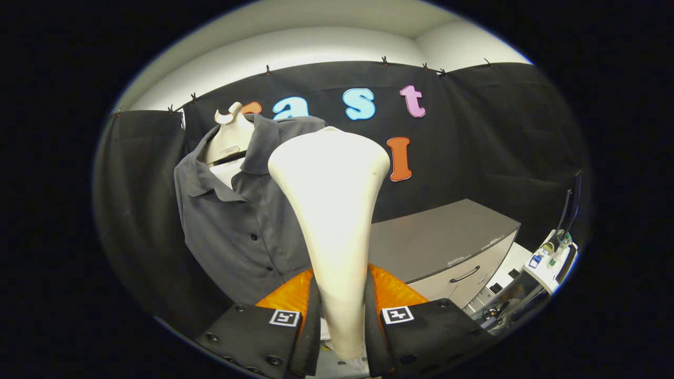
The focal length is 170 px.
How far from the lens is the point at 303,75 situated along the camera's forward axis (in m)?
0.92

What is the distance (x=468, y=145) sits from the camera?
1088mm

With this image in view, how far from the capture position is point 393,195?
125.0cm

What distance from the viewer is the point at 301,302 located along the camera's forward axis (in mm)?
82

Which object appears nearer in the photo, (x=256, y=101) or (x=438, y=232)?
(x=438, y=232)

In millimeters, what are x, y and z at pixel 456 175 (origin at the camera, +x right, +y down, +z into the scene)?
(1020, -216, 1297)

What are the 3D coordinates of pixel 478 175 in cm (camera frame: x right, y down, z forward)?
(111.6, -19.7, 107.7)

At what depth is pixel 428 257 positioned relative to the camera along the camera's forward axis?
0.58 meters

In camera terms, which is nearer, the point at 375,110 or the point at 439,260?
the point at 439,260

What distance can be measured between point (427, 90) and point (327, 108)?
924 mm

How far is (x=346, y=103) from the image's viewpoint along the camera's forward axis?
3.354ft

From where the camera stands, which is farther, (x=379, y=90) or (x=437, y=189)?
(x=437, y=189)

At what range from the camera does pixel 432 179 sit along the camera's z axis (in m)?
1.29

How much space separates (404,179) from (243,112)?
129.9 cm

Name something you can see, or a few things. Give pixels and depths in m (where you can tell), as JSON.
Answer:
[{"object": "grey button-up shirt", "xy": [231, 220]}, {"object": "grey cabinet", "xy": [442, 241], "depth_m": 0.649}, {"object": "white stand", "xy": [550, 260]}, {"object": "pale mannequin torso", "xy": [228, 138]}, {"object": "cream garment steamer", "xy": [331, 210]}]

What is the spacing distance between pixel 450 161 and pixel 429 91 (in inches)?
29.27

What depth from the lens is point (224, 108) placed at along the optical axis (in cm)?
85.4

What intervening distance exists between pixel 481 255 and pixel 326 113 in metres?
1.22
